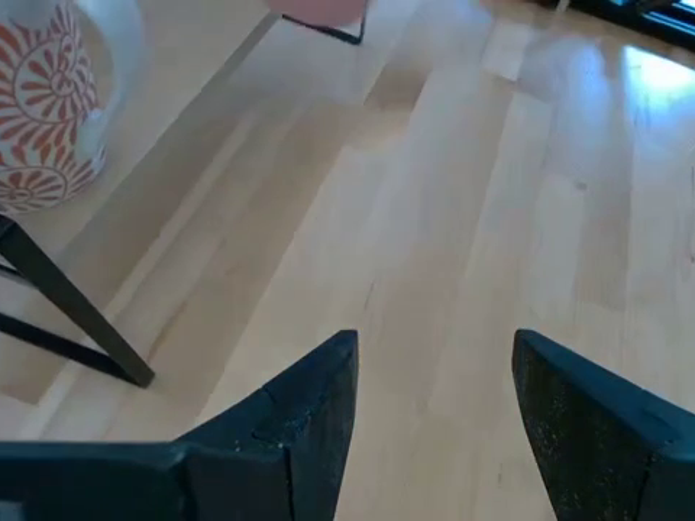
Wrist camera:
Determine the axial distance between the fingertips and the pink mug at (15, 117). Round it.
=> approximately 6 cm
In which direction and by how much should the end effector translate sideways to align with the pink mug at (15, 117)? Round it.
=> left by 14 cm
